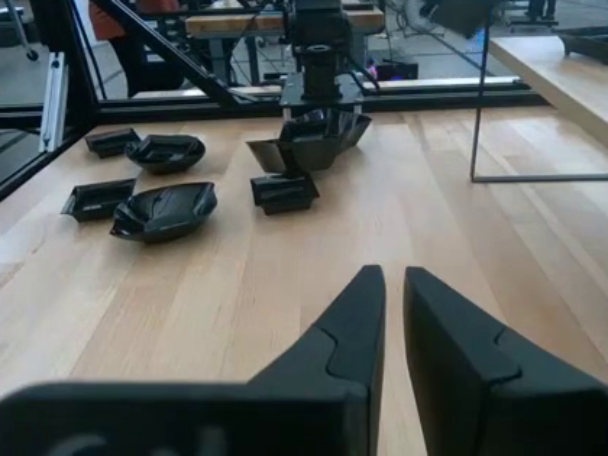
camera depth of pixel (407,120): 68 cm
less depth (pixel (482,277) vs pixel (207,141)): pixel (482,277)
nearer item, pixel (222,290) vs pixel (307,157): pixel (222,290)
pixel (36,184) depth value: 58 cm
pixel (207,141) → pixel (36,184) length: 21 cm
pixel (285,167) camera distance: 52 cm
